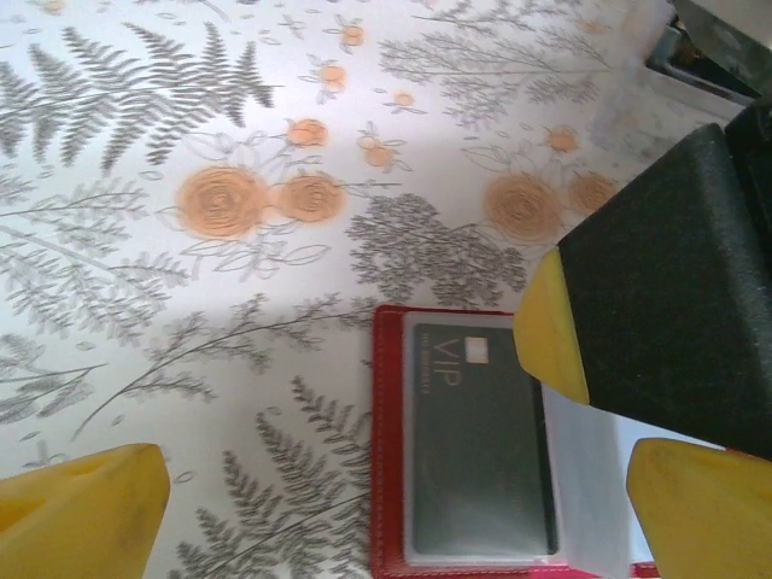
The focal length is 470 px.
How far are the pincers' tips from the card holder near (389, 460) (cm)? 9.0
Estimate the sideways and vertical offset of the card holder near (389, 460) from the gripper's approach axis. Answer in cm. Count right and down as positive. (-0.2, 6.4)
